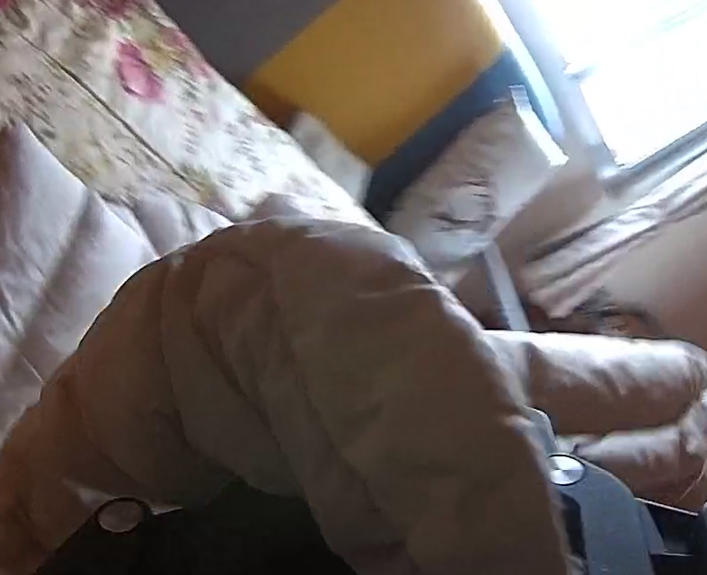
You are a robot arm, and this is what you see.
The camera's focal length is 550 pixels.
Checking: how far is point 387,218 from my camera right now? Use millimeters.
around 1411 millimeters
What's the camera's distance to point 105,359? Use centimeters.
around 10.3 centimeters
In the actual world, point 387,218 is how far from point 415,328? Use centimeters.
around 135.0 centimeters
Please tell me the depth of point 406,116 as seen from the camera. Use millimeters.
around 1320 millimeters
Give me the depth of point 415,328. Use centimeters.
around 7.5 centimeters
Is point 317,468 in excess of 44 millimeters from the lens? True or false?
true
